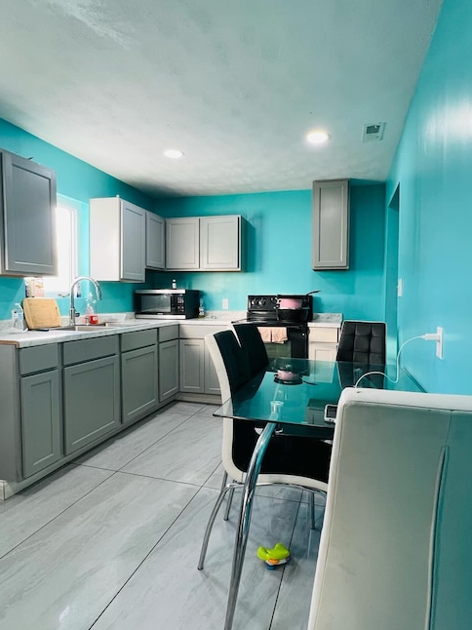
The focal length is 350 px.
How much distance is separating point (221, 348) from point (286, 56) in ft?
5.28

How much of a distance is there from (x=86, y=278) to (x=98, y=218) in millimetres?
823

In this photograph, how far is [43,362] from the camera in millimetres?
2236

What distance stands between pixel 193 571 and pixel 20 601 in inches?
25.8

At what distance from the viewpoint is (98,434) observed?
8.90 ft

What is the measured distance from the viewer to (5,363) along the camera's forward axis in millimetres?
2074

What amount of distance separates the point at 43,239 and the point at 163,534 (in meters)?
2.19

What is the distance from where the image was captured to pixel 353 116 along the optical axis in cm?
245

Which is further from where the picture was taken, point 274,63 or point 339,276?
point 339,276

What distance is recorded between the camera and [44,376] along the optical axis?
2.25m

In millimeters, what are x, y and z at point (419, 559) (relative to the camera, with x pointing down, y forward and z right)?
(421, 583, 318)

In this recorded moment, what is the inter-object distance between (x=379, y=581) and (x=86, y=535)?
1611 millimetres

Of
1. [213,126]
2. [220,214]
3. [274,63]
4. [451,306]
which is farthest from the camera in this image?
[220,214]

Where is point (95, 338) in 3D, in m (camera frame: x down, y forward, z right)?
(0.18, 2.69, -1.07)

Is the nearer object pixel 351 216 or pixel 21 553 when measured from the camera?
pixel 21 553

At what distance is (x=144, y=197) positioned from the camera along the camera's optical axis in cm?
451

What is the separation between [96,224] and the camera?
3573 mm

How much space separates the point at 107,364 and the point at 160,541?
1496mm

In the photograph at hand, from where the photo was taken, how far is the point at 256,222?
4321 millimetres

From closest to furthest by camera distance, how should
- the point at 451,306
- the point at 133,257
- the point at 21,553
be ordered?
the point at 451,306 → the point at 21,553 → the point at 133,257

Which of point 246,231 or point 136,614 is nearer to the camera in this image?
point 136,614

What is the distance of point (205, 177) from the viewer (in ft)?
12.5

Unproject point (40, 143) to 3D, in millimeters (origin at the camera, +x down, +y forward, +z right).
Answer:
(-1429, 2973, -1623)
